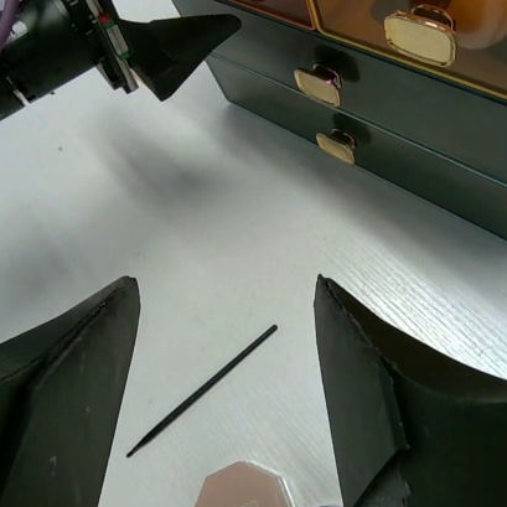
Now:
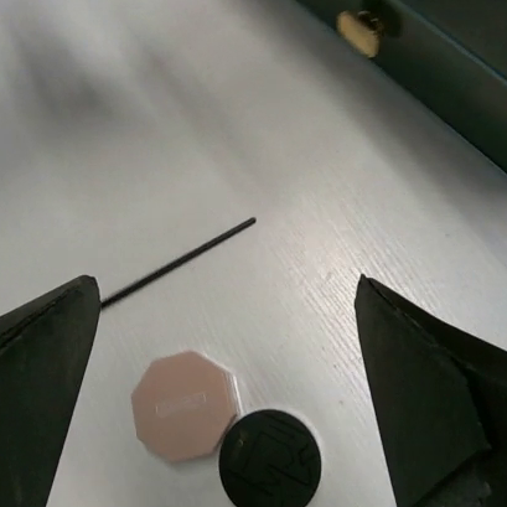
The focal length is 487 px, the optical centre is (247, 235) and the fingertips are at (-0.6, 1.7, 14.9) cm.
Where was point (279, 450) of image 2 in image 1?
out of view
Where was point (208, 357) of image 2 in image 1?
[257, 464]
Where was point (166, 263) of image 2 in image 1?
[206, 381]
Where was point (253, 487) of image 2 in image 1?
out of view
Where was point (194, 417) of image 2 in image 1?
out of view
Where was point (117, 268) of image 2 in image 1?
[165, 392]
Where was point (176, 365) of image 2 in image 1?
[228, 477]
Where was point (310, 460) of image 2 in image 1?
out of view
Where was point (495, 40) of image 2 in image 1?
[444, 138]
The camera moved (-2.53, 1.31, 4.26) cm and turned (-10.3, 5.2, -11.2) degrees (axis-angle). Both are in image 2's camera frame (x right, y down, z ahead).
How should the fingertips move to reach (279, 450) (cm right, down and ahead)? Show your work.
Same point in image 1: out of view, so can't triangulate
Depth ≈ 28.9 cm
Right of the camera = (x - centre x) * depth / focal length = (279 - 247) * 28.9 / 487 = 1.9 cm
Down from the camera = (y - centre y) * depth / focal length = (450 - 235) * 28.9 / 487 = 12.8 cm
Offset = (right, down, depth) - fingertips = (1.9, 12.8, 28.9) - (-0.6, 1.7, 14.9) = (2.5, 11.1, 14.0) cm
If I closed now, would that point be between the fingertips? no
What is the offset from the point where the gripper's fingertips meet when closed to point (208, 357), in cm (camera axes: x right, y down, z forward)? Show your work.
Same point in image 1: (257, 464)
Lens distortion: small
Without the rotation = (257, 464) rotated by (10.3, -5.2, 11.2) degrees = (180, 359)
Disparity in x = 180 - 208 = -28 px
Pixels from centre = 180 - 247 = -67 px
Depth = (focal length * move right - pixels from centre * move ahead) / disparity = (487 * (-2.53) - (-67) * 4.26) / (-28) = (-1232.11 - (-285.42)) / (-28) = -946.69 / (-28) = 33.8 cm
Right of the camera = (x - centre x) * depth / focal length = (208 - 247) * 33.8 / 487 = -2.7 cm
Down from the camera = (y - centre y) * depth / focal length = (357 - 235) * 33.8 / 487 = 8.5 cm
Offset = (right, down, depth) - fingertips = (-2.7, 8.5, 33.8) - (-0.6, 1.7, 14.9) = (-2.1, 6.8, 18.9) cm
If I closed now, would that point be between the fingertips? no
